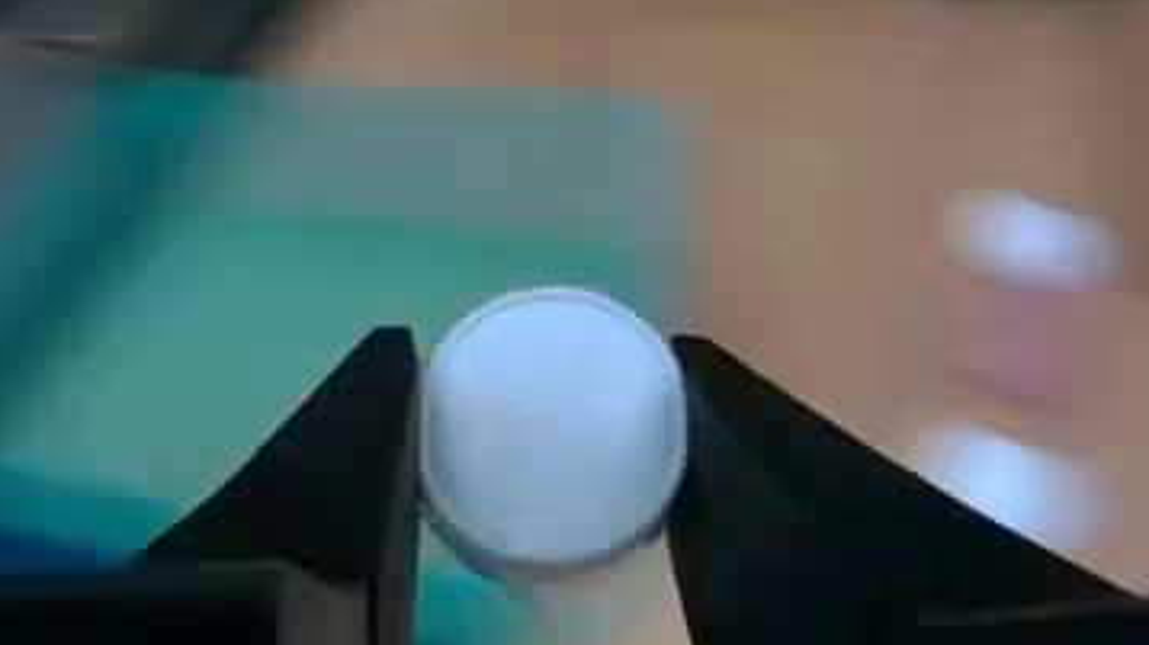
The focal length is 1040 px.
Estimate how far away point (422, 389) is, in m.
0.095
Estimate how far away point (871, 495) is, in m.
0.071
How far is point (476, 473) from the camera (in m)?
0.092
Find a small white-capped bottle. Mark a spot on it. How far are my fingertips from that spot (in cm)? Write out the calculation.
Where the fingertips would meet: pixel (562, 394), depth: about 11.0 cm
Small white-capped bottle: pixel (550, 431), depth: about 9.2 cm
Ahead = object depth - fingertip depth = 9.2 - 11.0 = -1.8 cm
Right of the fingertips: about -0.3 cm
Down from the fingertips: about 0.0 cm
Distance = sqrt(ahead^2 + right^2 + down^2) = sqrt((-1.8)^2 + (-0.3)^2 + 0.0^2) = 1.8 cm
